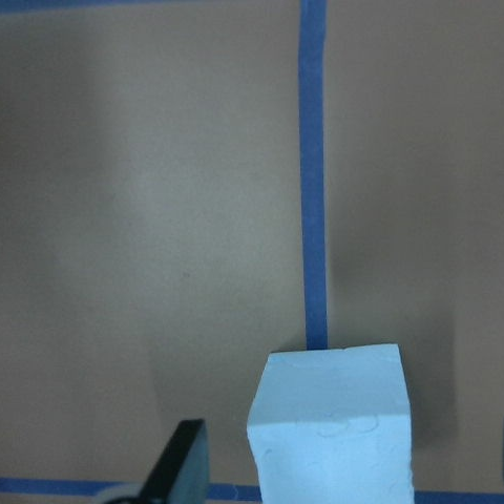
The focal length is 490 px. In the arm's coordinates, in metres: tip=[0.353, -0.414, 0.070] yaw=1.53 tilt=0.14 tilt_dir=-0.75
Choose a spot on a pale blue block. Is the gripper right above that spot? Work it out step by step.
Pale blue block: at (329, 429)
Where the gripper would land: (355, 367)
Error right in the picture ≈ -0.010 m
Error up in the picture ≈ -0.011 m
Picture right, in the arm's axes = (cos(yaw), sin(yaw)) = (cos(1.53), sin(1.53)) = (0.041, 0.999)
Picture up, in the arm's axes = (-sin(yaw), cos(yaw)) = (-0.999, 0.041)
Move = error right × picture right + error up × picture up = -0.010 × (0.041, 0.999) + (-0.011) × (-0.999, 0.041) = (0.011, -0.010) m
New position = tip + move = (0.353, -0.414) + (0.011, -0.010) = (0.364, -0.424) m
Distance to move = √(0.011² + (-0.010)²) = 0.015 m
Lined up (within 0.02 m)? 0.015 < 0.02, so yes
